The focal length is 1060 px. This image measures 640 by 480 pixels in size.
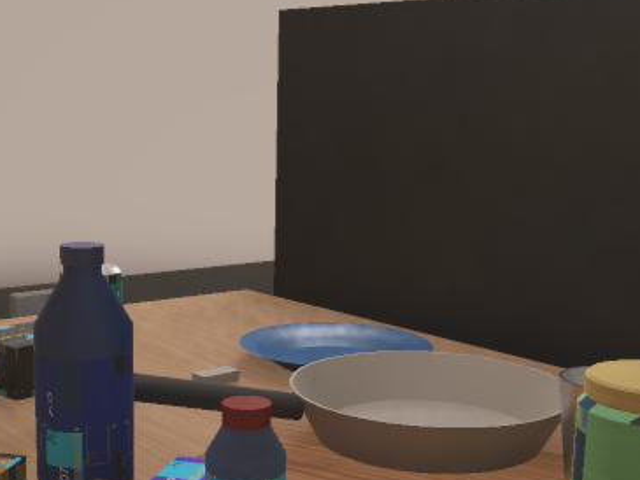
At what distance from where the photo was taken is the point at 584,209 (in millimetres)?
1193

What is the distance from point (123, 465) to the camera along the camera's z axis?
2.387ft

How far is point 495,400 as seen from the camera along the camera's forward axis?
3.168ft

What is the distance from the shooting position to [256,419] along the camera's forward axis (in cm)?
61.7

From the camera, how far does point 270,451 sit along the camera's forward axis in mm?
619

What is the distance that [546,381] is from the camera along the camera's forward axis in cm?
93.2

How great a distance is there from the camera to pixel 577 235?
1202 mm

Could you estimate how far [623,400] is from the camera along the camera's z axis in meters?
0.612

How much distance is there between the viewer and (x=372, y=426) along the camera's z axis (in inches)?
31.11
